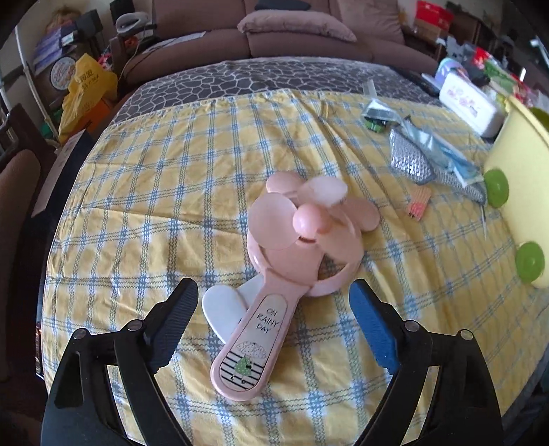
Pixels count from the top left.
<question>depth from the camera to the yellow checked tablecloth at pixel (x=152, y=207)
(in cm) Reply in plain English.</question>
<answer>By my estimate, the yellow checked tablecloth at pixel (x=152, y=207) is 18.1 centimeters from the camera.</answer>
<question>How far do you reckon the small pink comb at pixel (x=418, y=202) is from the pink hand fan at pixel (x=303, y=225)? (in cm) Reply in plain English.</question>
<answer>In the real scene, the small pink comb at pixel (x=418, y=202) and the pink hand fan at pixel (x=303, y=225) are separated by 13.7 centimeters, point to point.</answer>
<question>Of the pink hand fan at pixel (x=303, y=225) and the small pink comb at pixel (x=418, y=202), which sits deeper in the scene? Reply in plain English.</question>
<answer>Between the pink hand fan at pixel (x=303, y=225) and the small pink comb at pixel (x=418, y=202), the greater distance from the camera belongs to the small pink comb.</answer>
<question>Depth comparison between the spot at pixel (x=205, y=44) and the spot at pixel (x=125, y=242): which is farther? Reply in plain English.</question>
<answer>For the spot at pixel (x=205, y=44) versus the spot at pixel (x=125, y=242), the deeper object is the spot at pixel (x=205, y=44).</answer>
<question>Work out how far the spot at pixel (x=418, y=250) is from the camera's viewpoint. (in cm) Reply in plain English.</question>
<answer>From the viewpoint of this photo, the spot at pixel (x=418, y=250) is 15.9 centimeters away.</answer>
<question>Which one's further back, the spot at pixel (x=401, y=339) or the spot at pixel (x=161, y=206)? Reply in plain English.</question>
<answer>In this photo, of the spot at pixel (x=401, y=339) and the spot at pixel (x=161, y=206), the more distant one is the spot at pixel (x=161, y=206).</answer>
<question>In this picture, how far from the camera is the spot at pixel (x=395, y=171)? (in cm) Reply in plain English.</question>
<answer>Measured from the camera, the spot at pixel (x=395, y=171) is 21.2 centimeters away.</answer>
